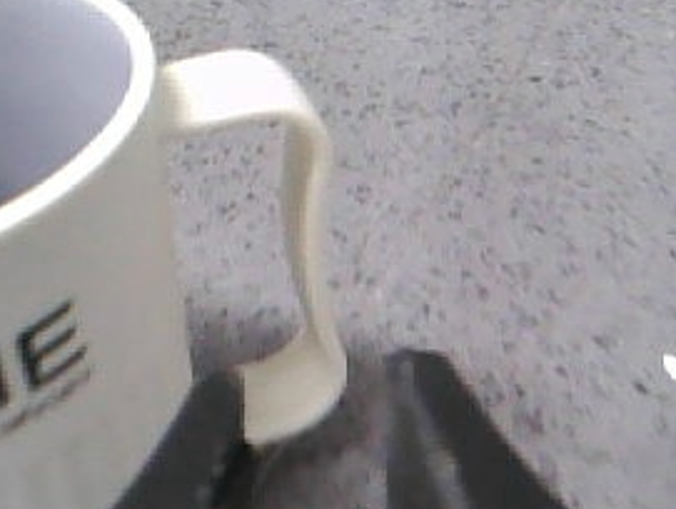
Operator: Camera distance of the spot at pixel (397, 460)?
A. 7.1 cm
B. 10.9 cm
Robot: B.
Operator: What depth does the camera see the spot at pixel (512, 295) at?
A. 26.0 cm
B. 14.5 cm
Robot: A.
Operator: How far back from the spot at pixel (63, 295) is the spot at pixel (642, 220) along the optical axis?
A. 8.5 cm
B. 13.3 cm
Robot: B.
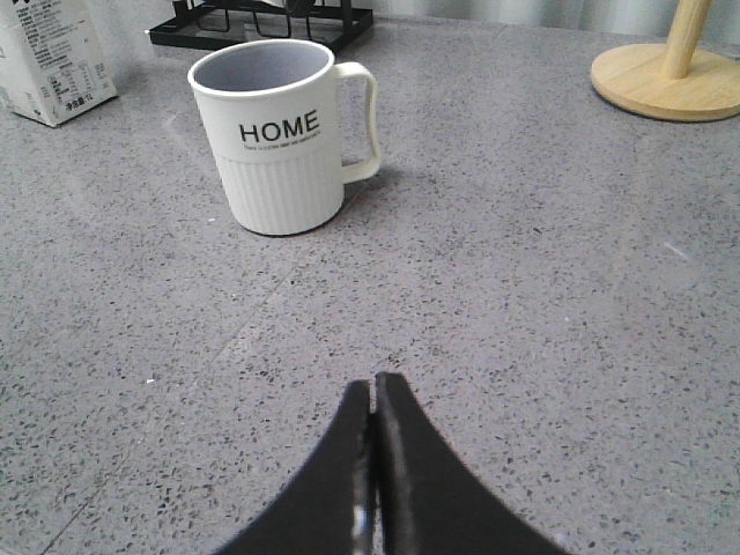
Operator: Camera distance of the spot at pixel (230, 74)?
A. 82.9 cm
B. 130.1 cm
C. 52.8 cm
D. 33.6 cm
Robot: D.
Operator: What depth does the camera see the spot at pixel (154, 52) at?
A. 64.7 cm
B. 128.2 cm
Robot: A.
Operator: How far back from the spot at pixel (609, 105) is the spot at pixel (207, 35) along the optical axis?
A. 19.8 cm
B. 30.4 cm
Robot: A.
